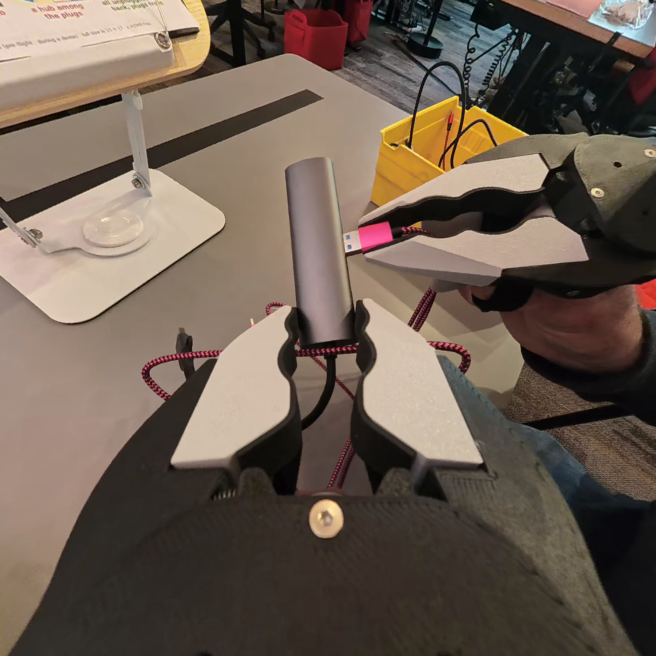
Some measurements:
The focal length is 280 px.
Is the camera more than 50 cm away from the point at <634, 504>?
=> no
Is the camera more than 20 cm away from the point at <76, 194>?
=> yes
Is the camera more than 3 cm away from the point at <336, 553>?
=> yes
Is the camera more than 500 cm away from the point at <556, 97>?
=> no
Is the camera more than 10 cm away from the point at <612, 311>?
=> yes
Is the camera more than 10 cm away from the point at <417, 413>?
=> no
